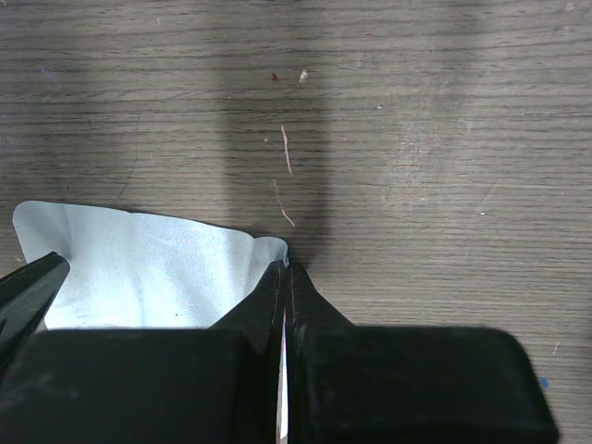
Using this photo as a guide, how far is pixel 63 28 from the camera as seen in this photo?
11.3cm

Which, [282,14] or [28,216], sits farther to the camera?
[28,216]

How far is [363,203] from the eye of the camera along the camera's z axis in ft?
0.442

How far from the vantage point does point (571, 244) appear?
0.137 metres

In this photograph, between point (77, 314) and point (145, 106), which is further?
point (77, 314)

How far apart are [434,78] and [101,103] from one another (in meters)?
0.110

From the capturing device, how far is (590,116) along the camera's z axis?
11.5 centimetres

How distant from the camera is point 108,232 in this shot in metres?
0.148

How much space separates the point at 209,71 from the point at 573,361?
0.197 meters

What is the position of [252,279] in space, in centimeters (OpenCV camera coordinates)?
(-1.6, 2.3, 15.4)

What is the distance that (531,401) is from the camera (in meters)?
0.031

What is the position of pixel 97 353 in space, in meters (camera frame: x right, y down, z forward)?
(-0.018, 0.012, 0.034)

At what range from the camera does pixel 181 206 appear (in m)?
0.141

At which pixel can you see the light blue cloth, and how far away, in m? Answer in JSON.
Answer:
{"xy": [139, 268], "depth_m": 0.156}

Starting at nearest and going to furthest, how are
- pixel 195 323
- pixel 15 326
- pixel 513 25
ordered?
1. pixel 513 25
2. pixel 15 326
3. pixel 195 323

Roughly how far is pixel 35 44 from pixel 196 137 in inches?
2.27

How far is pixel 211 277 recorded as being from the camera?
0.155 meters

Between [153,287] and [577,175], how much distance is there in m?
0.170
